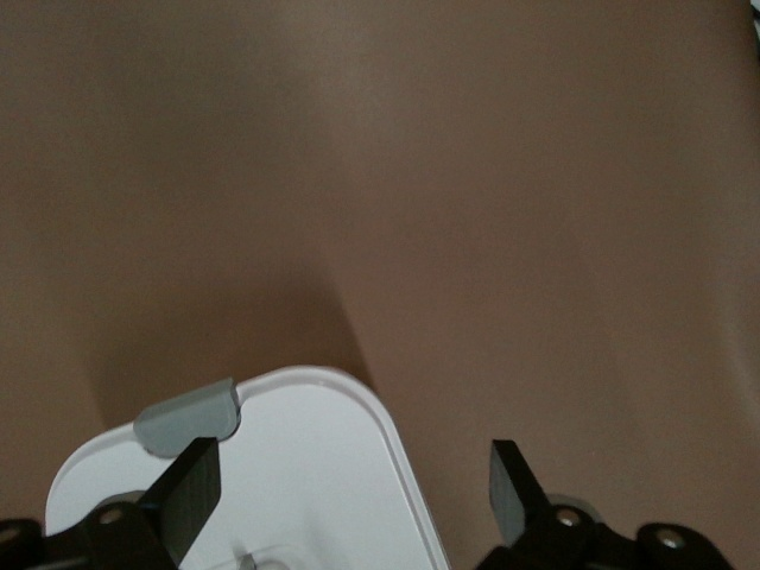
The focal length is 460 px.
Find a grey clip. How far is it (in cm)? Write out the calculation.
Position in the image: (207, 412)
Edge pixels: (139, 439), (237, 404)
Span in pixels = √((237 − 139)² + (439 − 404)²) = 104 px
Real span ≈ 6.5 cm
Distance from the camera = focal length × real span / span in pixels = 460 × 6.5 / 104 = 28.8 cm
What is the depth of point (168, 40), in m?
0.42
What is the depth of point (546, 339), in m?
0.43
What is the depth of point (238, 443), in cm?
28.3
